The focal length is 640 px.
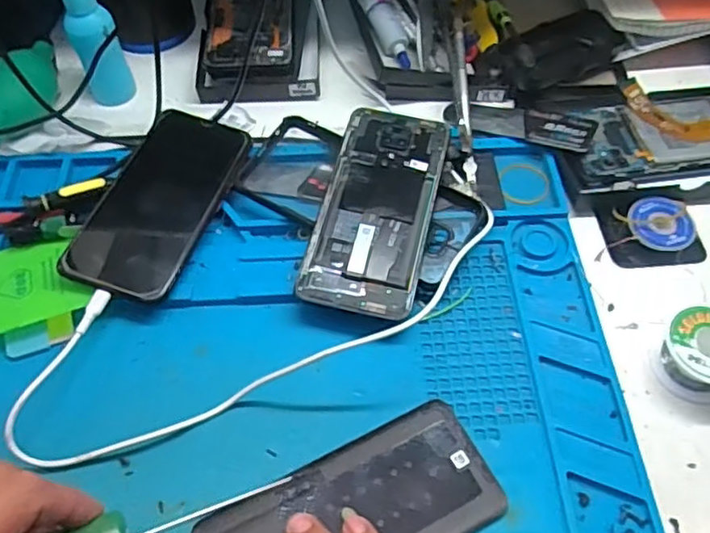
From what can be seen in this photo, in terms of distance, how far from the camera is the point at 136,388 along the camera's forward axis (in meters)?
0.39

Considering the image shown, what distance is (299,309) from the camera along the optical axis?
0.41 m

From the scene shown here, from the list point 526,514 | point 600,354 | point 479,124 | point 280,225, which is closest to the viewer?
point 526,514

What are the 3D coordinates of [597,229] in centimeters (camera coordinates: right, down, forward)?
(17.5, -2.7, 45.9)

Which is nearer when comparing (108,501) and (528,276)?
(108,501)

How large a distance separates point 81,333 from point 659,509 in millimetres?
348

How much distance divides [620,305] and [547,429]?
11.0cm

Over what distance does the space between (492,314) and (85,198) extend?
294 mm

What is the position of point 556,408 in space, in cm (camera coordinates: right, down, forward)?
(12.0, 8.4, 37.8)

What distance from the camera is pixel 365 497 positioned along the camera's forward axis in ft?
1.15

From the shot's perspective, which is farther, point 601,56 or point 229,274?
point 601,56

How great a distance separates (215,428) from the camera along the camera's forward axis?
374 millimetres

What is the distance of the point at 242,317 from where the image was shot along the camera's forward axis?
0.41m

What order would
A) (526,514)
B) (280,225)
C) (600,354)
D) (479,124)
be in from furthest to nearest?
1. (479,124)
2. (280,225)
3. (600,354)
4. (526,514)

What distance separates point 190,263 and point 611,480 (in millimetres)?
292

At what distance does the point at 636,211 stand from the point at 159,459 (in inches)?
14.18

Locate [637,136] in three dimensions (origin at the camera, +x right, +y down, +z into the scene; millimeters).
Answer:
(217, -100, 487)

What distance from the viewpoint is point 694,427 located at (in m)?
0.38

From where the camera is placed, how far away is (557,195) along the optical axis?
1.523 feet

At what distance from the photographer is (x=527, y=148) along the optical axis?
0.49 m

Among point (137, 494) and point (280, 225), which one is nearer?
point (137, 494)

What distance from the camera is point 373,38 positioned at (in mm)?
522

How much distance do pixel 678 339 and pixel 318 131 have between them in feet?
0.95
